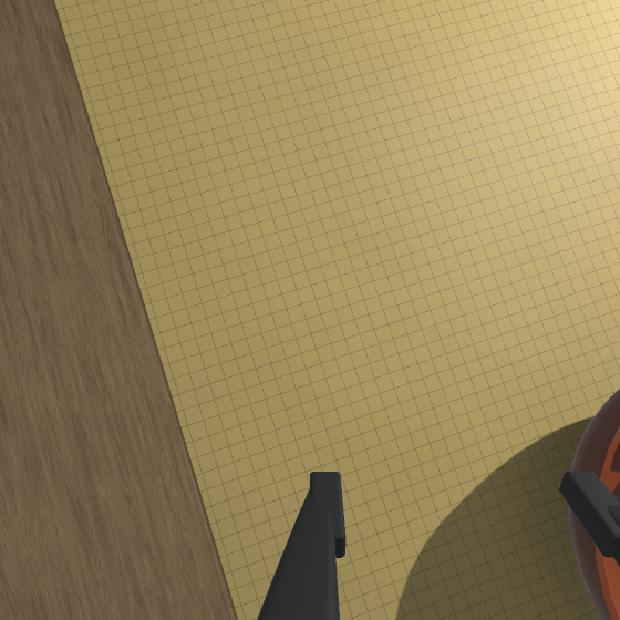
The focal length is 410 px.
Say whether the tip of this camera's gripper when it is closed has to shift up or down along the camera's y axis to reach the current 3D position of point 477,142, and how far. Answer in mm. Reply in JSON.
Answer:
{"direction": "up", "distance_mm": 146}

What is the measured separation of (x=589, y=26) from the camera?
0.875 feet

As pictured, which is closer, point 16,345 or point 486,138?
point 486,138

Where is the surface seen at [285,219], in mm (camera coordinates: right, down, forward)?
(-14, -52, 238)

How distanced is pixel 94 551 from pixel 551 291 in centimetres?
90.6

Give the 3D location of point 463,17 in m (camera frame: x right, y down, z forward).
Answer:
(0.097, -0.185, 0.261)

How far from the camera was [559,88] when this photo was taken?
26.0cm

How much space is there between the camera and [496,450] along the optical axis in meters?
0.232

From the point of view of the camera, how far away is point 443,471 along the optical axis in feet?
0.751

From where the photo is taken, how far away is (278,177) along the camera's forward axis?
0.241 m

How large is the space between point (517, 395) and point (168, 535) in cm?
78.6

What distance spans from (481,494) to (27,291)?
905 millimetres

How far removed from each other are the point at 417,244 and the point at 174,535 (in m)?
0.800

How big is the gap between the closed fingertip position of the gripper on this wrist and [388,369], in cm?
12.7

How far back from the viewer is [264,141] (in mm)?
243

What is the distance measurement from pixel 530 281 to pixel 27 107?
1.043 metres

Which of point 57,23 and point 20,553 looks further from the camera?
point 57,23

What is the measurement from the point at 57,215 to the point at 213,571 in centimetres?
77.7

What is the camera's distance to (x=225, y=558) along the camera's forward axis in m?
0.216

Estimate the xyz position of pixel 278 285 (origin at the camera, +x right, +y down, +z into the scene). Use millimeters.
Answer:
(-18, -14, 234)

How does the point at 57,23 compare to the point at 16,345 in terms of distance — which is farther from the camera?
the point at 57,23

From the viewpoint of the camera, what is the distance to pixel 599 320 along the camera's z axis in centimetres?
24.5

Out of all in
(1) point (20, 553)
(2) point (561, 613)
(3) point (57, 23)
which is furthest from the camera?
(3) point (57, 23)

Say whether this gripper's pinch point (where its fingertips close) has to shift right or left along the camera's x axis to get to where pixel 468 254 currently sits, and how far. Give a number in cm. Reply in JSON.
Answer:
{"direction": "right", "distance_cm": 5.8}

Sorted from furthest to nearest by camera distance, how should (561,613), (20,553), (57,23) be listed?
(57,23) → (20,553) → (561,613)

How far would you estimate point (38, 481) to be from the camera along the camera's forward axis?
31.20 inches

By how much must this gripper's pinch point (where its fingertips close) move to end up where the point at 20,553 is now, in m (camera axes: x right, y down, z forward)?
(-0.581, 0.413, 0.670)
